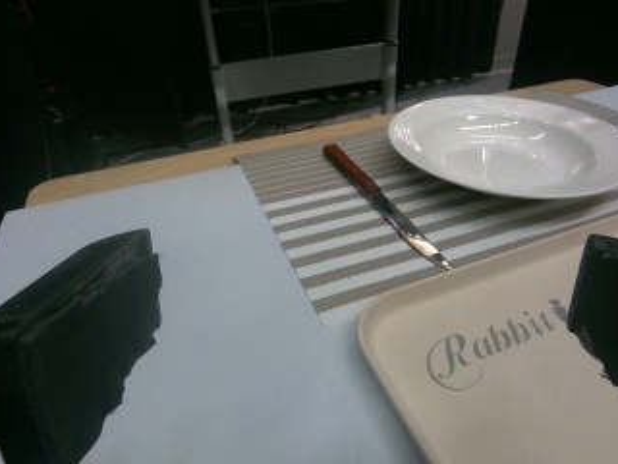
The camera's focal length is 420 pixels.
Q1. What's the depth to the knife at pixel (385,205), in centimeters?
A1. Roughly 34.6 cm.

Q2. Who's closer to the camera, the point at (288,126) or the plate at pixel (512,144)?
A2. The plate at pixel (512,144).

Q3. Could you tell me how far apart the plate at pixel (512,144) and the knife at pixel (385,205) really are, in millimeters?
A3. Roughly 176 mm.

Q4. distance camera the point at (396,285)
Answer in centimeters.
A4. Roughly 27.7 cm.

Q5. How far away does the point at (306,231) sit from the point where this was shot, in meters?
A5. Roughly 0.332 m.

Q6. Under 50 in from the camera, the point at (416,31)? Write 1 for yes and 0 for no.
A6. 0

